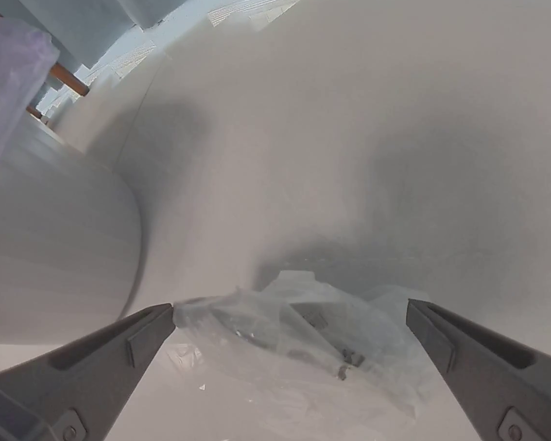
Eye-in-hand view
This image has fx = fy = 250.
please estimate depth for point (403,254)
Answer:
About 0.146 m
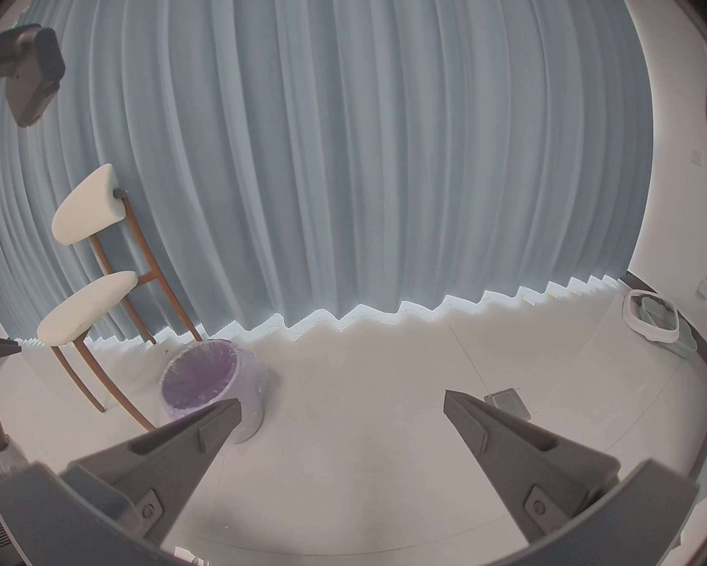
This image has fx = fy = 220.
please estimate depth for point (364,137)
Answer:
About 0.591 m
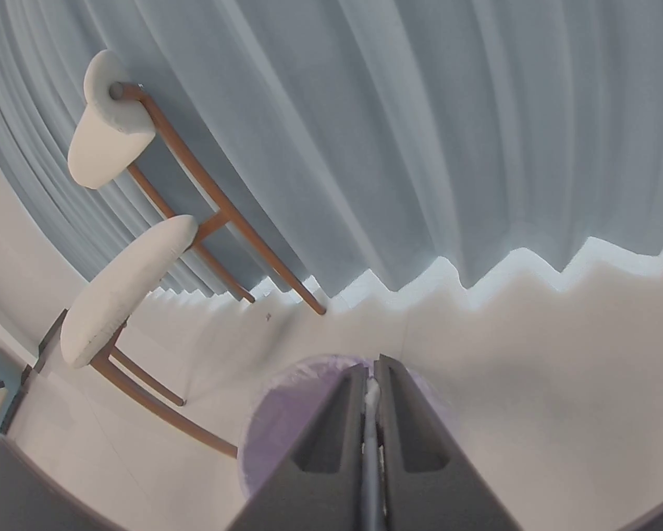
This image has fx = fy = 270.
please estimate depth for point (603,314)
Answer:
About 0.374 m
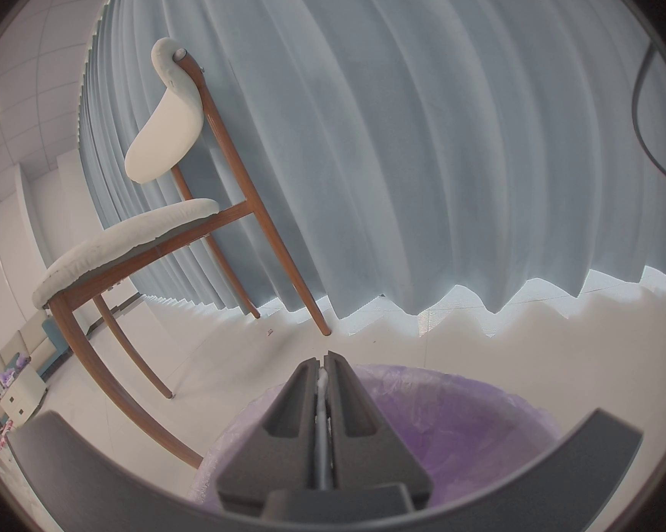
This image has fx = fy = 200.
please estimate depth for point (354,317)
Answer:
About 0.537 m
